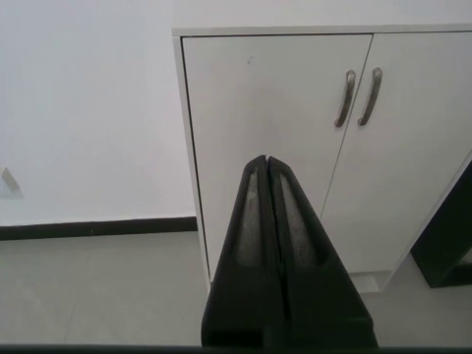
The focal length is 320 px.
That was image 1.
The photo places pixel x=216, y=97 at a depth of 42.5 centimetres.
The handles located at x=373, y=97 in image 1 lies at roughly 44.4 centimetres from the camera.
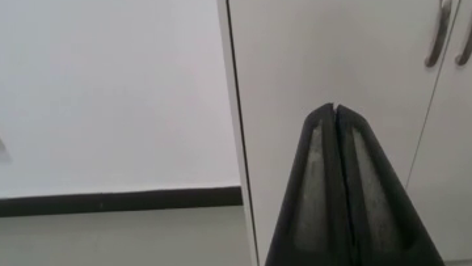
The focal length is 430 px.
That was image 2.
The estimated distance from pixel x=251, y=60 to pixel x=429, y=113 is 23.6 centimetres.
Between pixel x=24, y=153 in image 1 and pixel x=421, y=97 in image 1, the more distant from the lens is pixel x=24, y=153 in image 1.
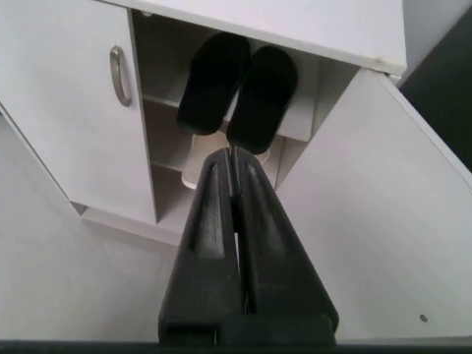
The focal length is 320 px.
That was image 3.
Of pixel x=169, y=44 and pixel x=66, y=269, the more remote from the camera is pixel x=66, y=269.
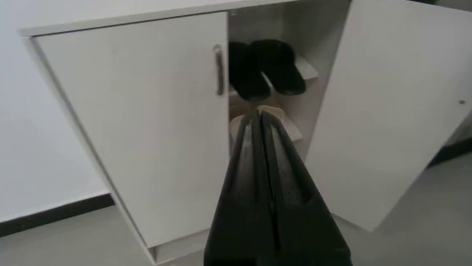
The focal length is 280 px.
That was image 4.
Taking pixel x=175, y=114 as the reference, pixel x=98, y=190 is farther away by 44.3 centimetres.
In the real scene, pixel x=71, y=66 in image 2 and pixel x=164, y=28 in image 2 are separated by 18.7 centimetres, point to point.
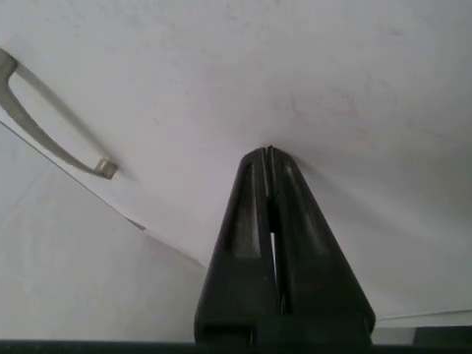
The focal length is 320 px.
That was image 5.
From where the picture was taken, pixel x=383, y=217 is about 17.9 centimetres away.
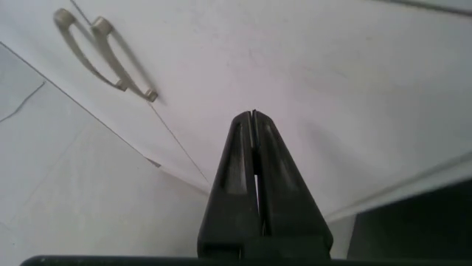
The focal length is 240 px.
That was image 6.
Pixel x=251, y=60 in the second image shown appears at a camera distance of 45.2 centimetres.
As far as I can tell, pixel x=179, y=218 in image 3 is 87.4 centimetres from the camera.
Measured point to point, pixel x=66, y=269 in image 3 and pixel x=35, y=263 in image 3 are 9.4 centimetres apart.
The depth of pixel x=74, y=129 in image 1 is 76.7 centimetres.
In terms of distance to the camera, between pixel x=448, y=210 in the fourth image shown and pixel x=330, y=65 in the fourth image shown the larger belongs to pixel x=448, y=210 in the fourth image shown.
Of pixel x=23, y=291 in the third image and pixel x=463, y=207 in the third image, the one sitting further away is pixel x=23, y=291 in the third image.
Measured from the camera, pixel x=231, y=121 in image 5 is 16.9 centimetres away.
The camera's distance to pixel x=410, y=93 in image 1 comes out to 45.5 centimetres.
